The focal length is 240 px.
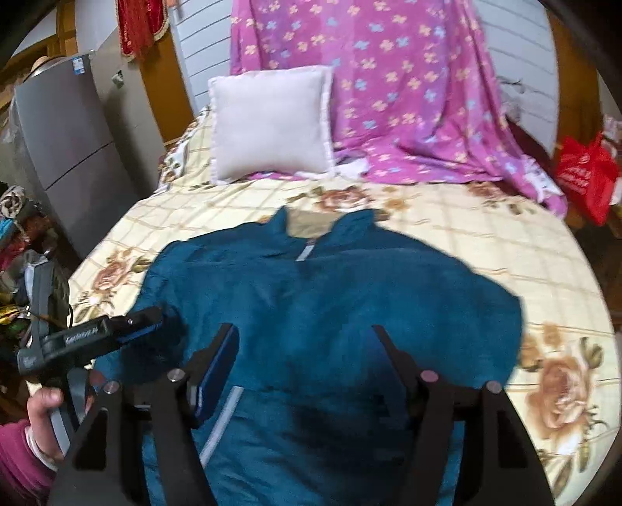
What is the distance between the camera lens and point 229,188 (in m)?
0.658

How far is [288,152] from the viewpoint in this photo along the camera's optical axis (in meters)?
0.656

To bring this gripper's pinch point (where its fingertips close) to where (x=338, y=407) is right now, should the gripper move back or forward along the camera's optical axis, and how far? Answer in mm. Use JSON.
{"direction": "forward", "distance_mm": 57}

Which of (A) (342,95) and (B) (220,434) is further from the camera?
(A) (342,95)

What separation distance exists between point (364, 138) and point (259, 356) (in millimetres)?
787

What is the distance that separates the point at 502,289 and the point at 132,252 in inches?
29.91

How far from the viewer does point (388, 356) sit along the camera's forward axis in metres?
0.089

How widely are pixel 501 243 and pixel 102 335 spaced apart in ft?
1.917

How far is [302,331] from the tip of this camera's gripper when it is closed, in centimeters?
9.3

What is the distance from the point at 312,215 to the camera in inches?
17.69

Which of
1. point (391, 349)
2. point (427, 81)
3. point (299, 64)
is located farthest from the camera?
point (299, 64)

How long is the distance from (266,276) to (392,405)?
21.0 cm

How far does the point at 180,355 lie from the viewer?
24.8 centimetres

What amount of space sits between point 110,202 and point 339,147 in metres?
1.385

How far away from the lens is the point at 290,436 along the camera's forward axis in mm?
182

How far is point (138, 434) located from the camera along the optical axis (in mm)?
56

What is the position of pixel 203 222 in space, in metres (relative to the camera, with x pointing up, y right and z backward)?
(0.107, -0.236, -0.546)

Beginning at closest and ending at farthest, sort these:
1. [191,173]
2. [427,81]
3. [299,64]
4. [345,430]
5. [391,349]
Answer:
[391,349]
[345,430]
[427,81]
[299,64]
[191,173]

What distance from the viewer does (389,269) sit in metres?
0.242

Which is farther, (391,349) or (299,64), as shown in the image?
(299,64)

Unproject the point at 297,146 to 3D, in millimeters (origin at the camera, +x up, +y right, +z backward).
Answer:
(354, -8, -647)

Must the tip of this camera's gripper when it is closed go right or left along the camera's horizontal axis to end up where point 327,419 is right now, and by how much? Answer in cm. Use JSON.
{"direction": "right", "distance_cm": 2.4}

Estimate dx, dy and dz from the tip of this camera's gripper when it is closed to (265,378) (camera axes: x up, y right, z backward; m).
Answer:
(-0.073, -0.035, -0.083)

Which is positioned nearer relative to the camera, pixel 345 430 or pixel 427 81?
pixel 345 430

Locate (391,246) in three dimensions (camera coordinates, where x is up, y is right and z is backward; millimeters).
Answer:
(29, 132, -325)

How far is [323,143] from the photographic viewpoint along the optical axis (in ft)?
2.145

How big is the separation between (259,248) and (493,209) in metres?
0.517
